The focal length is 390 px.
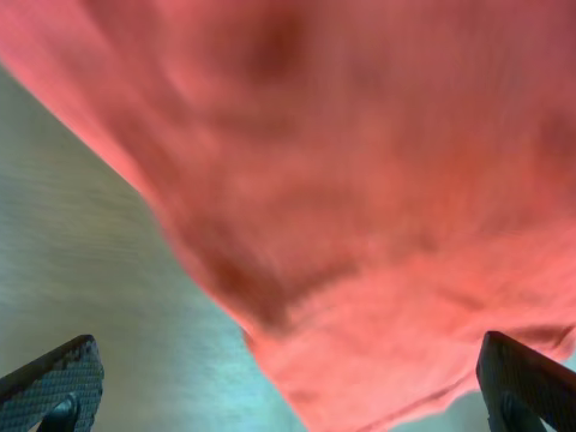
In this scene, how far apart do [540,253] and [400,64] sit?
12.6cm

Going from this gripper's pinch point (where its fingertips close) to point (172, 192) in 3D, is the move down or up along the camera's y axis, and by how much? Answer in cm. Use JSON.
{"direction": "up", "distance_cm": 4.1}

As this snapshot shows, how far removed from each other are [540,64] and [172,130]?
0.369 ft

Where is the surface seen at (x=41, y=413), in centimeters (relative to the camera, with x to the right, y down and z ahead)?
(-4.7, 3.8, 7.4)

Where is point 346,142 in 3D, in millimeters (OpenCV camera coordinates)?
(17, -22, 117)

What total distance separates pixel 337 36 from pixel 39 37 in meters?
0.068

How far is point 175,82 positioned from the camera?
0.310ft

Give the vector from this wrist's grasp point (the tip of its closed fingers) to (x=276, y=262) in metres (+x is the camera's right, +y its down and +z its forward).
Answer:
(-0.004, -0.018, 0.042)

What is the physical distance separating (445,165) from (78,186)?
0.113 m

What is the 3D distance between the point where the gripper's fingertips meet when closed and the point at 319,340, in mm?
79

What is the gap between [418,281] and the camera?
165mm

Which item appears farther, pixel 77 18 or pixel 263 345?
pixel 263 345

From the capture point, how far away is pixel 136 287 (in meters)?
0.127

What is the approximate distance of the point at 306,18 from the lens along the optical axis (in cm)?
9.4

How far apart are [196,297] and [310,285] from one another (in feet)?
0.138

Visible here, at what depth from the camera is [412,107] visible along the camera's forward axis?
4.56 inches

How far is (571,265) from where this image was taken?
190mm

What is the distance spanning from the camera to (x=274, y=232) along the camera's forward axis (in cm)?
12.9

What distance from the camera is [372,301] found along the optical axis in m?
0.164

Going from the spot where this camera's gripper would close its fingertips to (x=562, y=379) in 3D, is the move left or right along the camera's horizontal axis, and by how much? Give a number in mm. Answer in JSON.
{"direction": "right", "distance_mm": 49}

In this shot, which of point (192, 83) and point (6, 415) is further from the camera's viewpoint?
point (192, 83)

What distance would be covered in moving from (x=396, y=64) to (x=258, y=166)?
0.048 m

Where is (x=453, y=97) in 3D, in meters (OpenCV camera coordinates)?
(0.050, -0.036, 0.117)

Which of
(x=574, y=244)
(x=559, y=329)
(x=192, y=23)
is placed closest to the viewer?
(x=192, y=23)

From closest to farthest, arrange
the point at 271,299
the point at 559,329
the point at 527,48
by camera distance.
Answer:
the point at 527,48 < the point at 271,299 < the point at 559,329

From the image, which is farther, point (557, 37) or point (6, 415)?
point (557, 37)

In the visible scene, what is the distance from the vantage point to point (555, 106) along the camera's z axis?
0.130 meters
